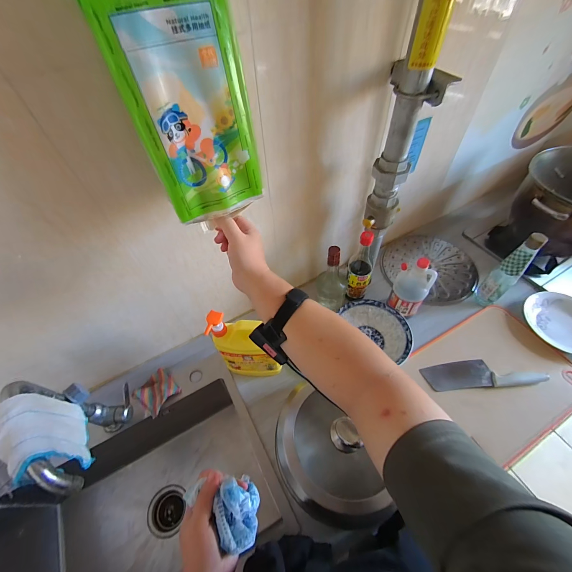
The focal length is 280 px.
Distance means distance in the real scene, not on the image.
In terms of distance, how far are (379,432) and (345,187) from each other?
574 millimetres

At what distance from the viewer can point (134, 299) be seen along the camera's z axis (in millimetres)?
619

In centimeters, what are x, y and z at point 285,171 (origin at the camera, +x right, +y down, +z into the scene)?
(-0.1, -23.6, 57.6)

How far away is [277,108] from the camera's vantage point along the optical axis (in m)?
0.479

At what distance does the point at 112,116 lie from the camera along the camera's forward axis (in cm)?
38.9

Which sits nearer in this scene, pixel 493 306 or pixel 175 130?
pixel 175 130

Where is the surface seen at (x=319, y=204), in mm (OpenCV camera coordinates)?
(84, -205, 700)

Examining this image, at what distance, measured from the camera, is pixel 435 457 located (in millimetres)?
241

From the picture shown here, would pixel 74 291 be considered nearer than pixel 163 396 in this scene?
Yes

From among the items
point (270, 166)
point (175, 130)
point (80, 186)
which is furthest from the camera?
point (270, 166)

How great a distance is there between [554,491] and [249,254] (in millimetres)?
1673

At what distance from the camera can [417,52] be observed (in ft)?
1.417

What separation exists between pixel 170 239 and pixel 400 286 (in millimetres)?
574

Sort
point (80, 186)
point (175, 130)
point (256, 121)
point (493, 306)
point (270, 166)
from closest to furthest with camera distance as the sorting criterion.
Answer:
1. point (175, 130)
2. point (80, 186)
3. point (256, 121)
4. point (270, 166)
5. point (493, 306)

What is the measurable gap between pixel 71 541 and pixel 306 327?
0.883 metres

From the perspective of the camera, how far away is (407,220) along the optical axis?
1001 mm

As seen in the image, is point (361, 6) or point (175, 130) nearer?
point (175, 130)

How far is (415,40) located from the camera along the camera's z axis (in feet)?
1.400

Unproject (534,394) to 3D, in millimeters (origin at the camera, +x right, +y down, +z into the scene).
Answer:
(621, 272, 698)

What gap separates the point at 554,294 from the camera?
0.823 m

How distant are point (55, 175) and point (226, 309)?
18.30 inches

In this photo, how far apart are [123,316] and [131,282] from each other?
99 millimetres

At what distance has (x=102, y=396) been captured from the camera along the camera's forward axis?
0.723 meters
